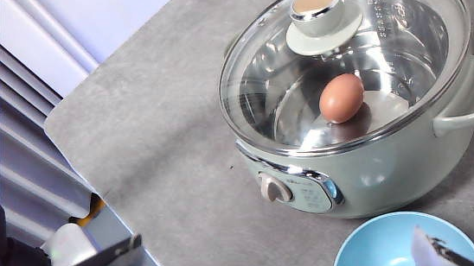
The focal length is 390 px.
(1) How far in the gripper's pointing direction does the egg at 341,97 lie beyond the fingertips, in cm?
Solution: Around 28.9 cm.
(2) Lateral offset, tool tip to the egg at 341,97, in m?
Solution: 0.061 m to the right.
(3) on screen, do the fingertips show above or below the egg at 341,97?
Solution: Below.
